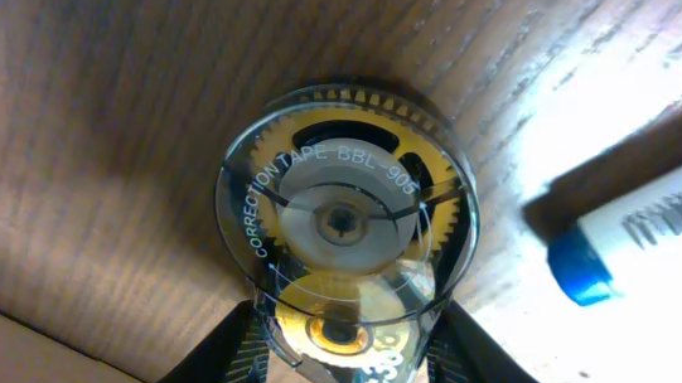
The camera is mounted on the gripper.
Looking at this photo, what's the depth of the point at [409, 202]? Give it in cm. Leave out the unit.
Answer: 7.1
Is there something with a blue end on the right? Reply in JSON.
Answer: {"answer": true}
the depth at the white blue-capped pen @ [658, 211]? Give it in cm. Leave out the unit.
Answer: 6.2
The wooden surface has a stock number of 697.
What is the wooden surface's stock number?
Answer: It's 697
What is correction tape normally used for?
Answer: Covering up writing mistakes
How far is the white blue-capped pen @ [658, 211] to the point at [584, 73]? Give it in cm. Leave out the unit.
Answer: 2.5
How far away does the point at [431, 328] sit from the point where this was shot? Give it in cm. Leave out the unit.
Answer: 8.3
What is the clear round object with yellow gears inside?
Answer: It is a correction tape dispenser.
